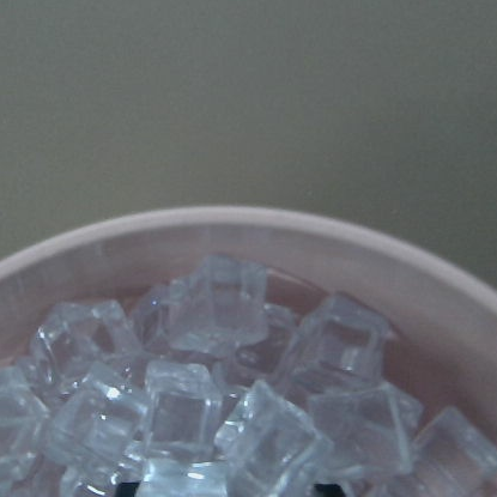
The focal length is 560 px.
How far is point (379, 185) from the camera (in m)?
0.213
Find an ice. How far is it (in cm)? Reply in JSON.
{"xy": [169, 377], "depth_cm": 16.1}
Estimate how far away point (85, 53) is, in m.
0.221
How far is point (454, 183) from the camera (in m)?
0.211
